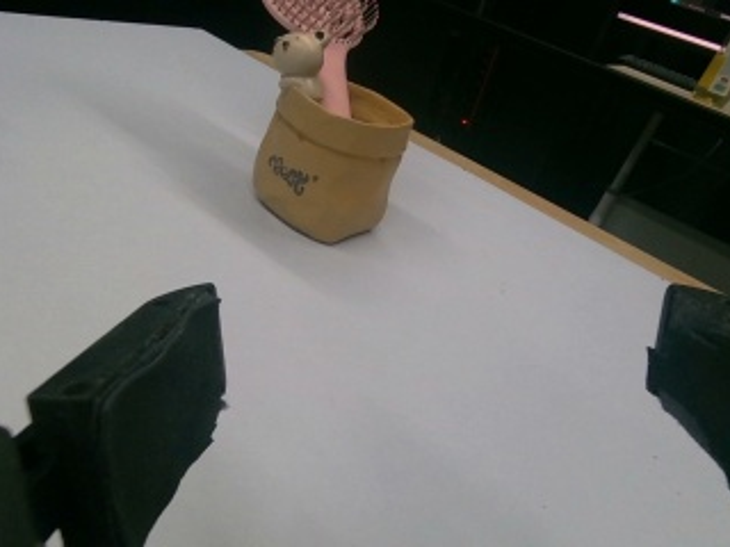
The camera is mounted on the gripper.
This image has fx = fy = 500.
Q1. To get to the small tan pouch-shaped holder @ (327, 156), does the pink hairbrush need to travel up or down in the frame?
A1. down

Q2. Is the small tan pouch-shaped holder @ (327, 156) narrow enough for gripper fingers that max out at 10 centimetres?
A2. Yes.

